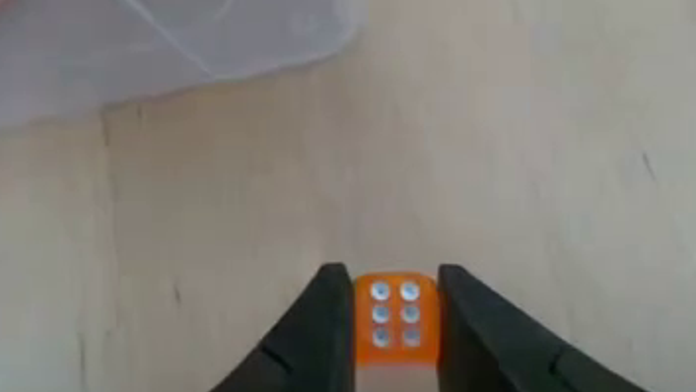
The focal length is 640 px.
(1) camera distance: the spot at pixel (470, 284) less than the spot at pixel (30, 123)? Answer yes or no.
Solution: yes
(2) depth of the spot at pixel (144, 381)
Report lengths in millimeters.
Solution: 138 millimetres
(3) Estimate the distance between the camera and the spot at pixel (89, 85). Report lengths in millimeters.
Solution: 160 millimetres
